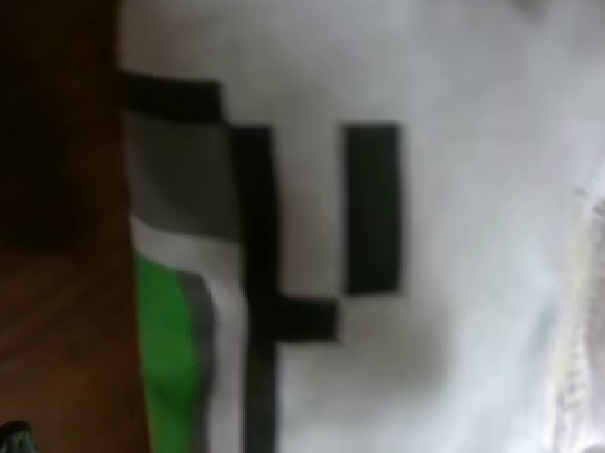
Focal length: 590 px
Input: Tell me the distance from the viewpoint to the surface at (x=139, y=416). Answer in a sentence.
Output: The depth is 147 mm.
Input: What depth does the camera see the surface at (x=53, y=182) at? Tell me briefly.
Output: Estimated at 122 mm.
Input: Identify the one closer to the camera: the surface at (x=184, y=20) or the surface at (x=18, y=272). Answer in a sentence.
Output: I'd say the surface at (x=184, y=20).
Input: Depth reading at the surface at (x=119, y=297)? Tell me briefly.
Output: Maybe 136 mm.
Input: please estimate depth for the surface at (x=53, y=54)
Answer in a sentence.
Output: I'd estimate 115 mm.
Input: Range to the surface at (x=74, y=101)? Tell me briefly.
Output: Approximately 120 mm.
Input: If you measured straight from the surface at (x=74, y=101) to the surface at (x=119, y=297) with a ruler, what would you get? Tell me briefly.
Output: Roughly 45 mm in a straight line.
